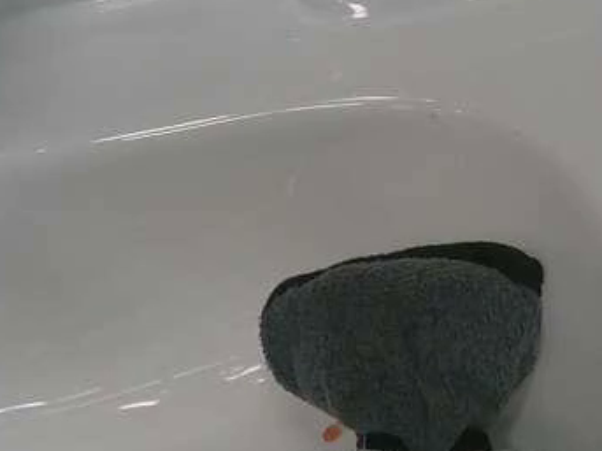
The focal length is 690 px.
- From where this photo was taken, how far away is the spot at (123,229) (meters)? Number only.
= 0.276
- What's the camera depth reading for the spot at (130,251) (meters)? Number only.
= 0.282
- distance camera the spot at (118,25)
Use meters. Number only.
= 0.304
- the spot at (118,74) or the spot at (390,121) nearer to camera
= spot at (390,121)
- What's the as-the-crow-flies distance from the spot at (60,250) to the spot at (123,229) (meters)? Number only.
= 0.028
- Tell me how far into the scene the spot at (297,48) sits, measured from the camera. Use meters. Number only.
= 0.268
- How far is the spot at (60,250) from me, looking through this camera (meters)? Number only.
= 0.283
